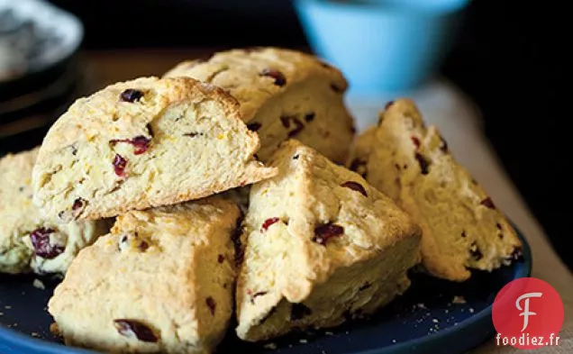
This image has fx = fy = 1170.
Of the point at (432, 192) and the cranberry piece embedded in scone @ (135, 330), the camera is closer to the cranberry piece embedded in scone @ (135, 330).
Of the point at (319, 273) and the point at (431, 178), the camera is closer to the point at (319, 273).
The triangular scone @ (144, 149) sits 43.1 cm from the camera.
